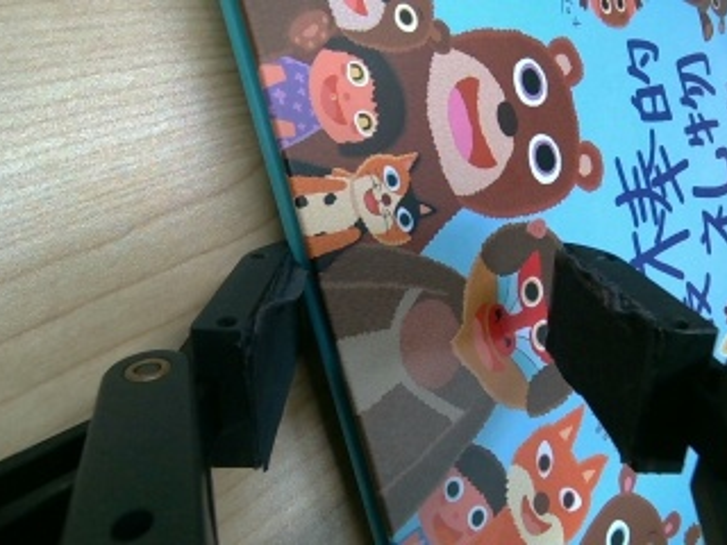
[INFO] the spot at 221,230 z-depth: 0.102 m
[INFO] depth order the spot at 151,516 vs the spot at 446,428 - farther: the spot at 446,428
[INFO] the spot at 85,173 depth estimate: 0.091 m
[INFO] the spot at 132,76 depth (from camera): 0.095 m
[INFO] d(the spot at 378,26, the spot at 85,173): 0.062 m
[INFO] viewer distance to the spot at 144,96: 0.096 m
